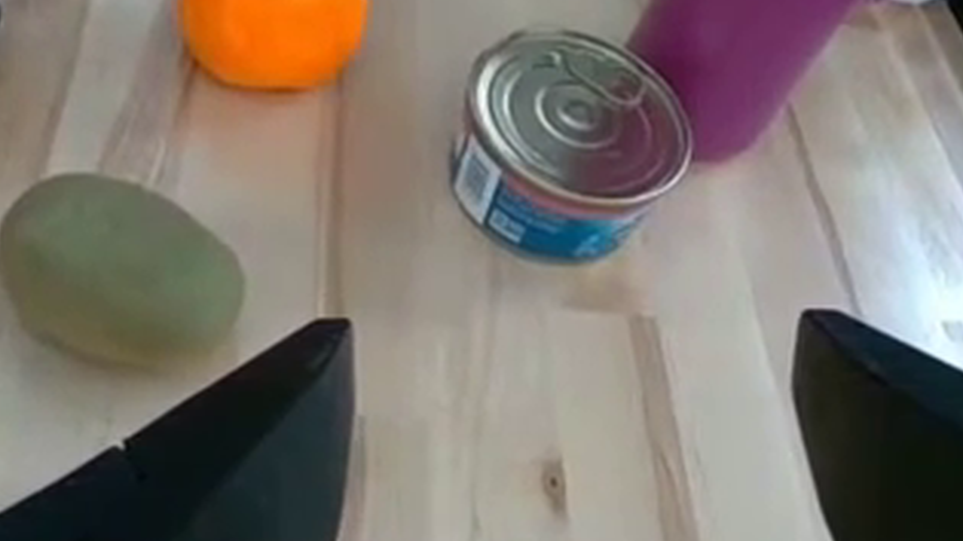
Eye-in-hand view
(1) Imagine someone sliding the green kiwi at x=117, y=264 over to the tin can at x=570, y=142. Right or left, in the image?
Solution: right
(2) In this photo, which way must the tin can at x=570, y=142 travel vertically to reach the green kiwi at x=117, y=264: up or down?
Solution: down
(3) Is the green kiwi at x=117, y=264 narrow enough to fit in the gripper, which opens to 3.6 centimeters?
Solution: Nope.
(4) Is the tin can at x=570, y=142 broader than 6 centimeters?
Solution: Yep.
